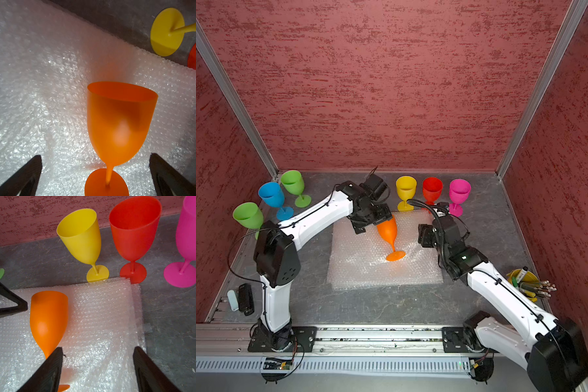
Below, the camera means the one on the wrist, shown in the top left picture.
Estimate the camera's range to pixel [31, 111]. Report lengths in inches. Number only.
5.9

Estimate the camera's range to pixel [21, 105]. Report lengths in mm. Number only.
144

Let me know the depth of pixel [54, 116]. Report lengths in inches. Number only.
6.4

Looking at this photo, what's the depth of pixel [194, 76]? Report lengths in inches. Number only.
8.3

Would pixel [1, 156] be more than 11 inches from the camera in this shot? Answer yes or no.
No

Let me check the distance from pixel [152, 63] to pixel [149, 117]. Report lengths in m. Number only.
0.107

